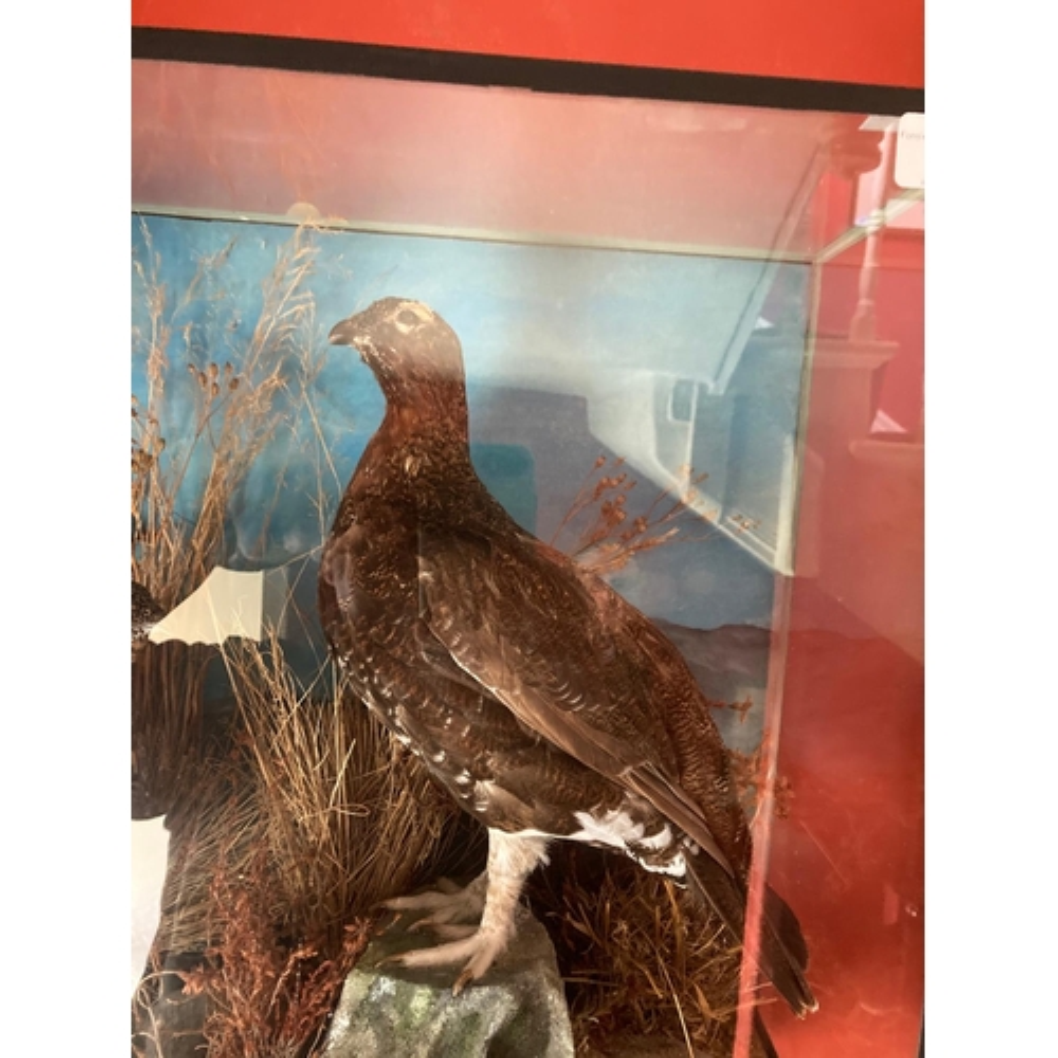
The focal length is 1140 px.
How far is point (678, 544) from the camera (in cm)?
49.5
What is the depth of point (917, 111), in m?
0.504
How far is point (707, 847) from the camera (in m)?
0.499
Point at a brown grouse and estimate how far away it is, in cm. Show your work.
Position in the image: (517, 673)
Edge pixels: (333, 331), (796, 1010)
Size in the image = √((796 - 333)² + (1010 - 331)²) = 822 px
Physical size ≈ 35.0 cm
Distance from the camera = focal length · physical size / size in the image = 1140 · 35.0 / 822 = 48.5 cm
